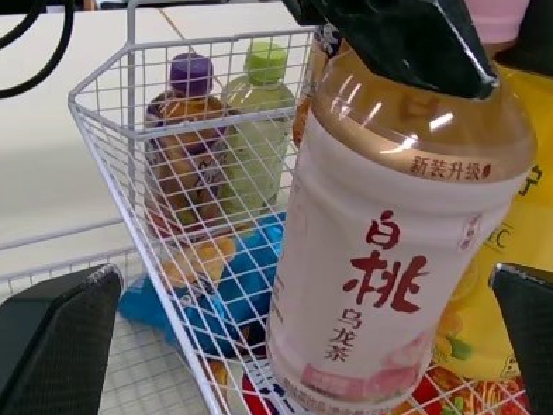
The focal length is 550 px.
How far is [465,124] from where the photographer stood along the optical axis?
13.1 cm

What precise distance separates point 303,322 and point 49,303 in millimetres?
114

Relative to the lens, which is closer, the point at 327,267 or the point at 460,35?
the point at 460,35

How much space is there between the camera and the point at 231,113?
1.319 ft

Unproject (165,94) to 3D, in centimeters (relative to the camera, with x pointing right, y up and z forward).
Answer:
(-8.0, 8.1, 40.1)

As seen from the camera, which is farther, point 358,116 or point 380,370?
point 380,370

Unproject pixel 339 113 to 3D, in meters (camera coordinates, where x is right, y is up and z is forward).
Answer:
(0.015, 0.023, 0.136)

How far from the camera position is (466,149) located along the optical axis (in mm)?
131

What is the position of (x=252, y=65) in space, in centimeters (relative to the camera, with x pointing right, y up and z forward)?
(-1.8, 10.7, 42.1)

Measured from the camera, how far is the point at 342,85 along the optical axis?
13.7 centimetres

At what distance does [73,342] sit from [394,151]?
0.277 ft

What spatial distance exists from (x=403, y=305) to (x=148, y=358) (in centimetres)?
25.9

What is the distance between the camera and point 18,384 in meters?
0.060

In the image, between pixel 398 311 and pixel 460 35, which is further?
pixel 398 311

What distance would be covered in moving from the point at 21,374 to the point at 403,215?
0.102 meters

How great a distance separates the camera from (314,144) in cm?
14.5

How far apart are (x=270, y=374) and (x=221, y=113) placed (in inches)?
7.96

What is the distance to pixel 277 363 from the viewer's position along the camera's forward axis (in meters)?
0.203

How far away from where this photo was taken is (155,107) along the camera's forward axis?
0.396m

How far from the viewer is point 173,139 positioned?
0.370 meters

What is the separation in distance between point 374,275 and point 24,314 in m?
0.104
